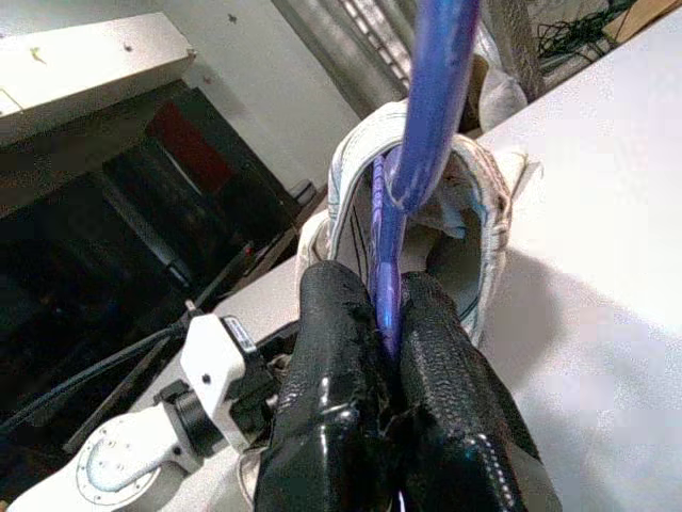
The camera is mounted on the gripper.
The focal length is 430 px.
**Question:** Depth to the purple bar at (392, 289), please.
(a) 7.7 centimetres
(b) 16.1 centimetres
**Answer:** a

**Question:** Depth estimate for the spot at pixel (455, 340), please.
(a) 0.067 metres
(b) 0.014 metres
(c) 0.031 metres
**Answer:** a

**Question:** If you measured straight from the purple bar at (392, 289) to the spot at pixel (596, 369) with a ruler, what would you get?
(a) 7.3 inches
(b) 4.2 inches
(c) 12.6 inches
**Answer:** a

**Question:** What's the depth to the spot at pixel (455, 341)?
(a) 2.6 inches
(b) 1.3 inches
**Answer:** a

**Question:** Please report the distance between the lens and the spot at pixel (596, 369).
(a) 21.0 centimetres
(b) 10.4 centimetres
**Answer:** a

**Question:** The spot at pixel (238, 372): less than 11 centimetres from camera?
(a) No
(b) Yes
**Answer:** a

